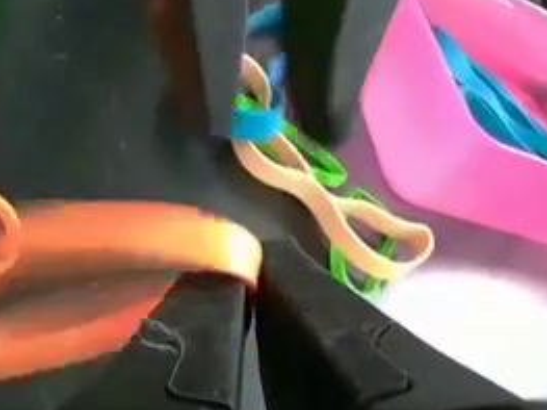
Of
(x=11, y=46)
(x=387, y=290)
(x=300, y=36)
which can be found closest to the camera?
(x=300, y=36)

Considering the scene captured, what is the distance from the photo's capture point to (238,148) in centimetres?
32.8

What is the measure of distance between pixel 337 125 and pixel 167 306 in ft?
0.140

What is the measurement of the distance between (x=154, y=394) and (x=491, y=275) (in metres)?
0.378

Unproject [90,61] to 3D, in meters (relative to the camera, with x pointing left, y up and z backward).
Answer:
(0.085, 0.067, -0.304)

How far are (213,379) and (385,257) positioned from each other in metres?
0.295

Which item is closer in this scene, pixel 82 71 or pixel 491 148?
pixel 82 71

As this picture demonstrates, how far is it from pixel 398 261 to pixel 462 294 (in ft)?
0.172

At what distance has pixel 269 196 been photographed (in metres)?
0.330

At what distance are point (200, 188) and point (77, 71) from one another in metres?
0.077

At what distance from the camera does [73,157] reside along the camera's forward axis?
0.268m

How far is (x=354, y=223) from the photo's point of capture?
358 mm

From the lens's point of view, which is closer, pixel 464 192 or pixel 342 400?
pixel 342 400

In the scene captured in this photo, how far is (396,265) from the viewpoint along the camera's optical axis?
0.335m

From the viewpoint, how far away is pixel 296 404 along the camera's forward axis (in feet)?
0.262

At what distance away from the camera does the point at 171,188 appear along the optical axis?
293mm

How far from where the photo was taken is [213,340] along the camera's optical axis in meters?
0.071

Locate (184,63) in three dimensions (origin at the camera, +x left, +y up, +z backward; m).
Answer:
(0.014, 0.021, -0.099)

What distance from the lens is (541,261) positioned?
18.11 inches

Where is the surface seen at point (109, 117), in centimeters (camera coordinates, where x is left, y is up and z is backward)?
(7.3, 3.9, -29.2)

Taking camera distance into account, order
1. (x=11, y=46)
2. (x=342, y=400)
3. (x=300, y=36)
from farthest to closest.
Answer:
(x=11, y=46) → (x=300, y=36) → (x=342, y=400)

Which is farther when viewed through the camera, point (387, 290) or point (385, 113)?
point (385, 113)

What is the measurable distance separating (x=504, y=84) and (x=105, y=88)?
351mm
